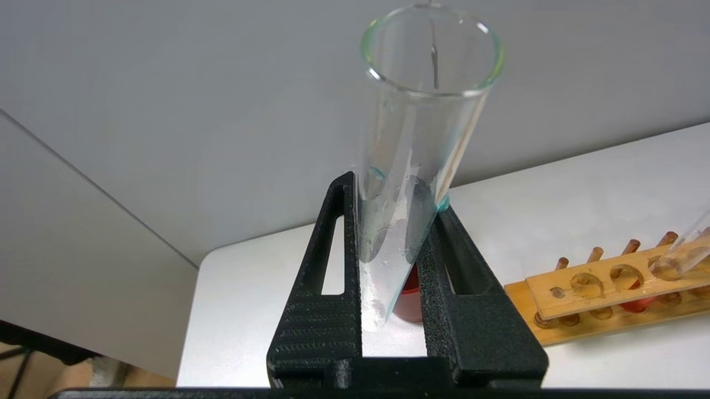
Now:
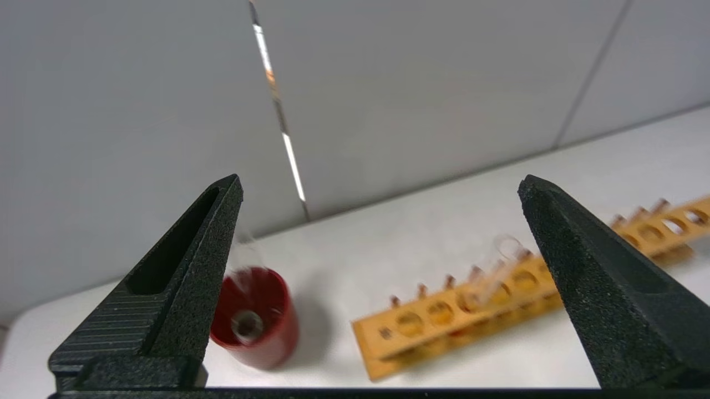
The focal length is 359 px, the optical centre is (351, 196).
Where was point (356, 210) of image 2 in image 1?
[504, 175]
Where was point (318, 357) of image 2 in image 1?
hidden
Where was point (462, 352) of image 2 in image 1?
[644, 330]
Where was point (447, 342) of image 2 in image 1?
[622, 317]
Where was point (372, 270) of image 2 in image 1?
[525, 235]
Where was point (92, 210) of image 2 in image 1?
[265, 165]
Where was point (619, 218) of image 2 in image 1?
out of view
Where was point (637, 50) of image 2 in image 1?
out of view
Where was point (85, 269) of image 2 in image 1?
[254, 220]
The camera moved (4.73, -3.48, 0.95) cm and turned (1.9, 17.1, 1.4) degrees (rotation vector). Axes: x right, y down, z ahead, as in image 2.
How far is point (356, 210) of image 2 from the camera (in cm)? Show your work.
Match in image 1: (504, 175)
Lens distortion: small
With the camera's turn undone = (504, 175) rotated by (-1.9, -17.1, -1.4) degrees = (388, 186)
Shift in x = 388 − 356 = 32 px
Pixels from centre = 388 − 351 = 37 px
Depth = (focal length × move right − pixels from centre × move ahead) ÷ shift = (359 × 4.73 − 37 × 0.95) ÷ 32 = (1698.07 − 35.15) ÷ 32 = 1662.92 ÷ 32 = 52.0 cm
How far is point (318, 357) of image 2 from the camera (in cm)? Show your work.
Match in image 1: hidden, so can't triangulate
Estimated depth ≈ 38.6 cm
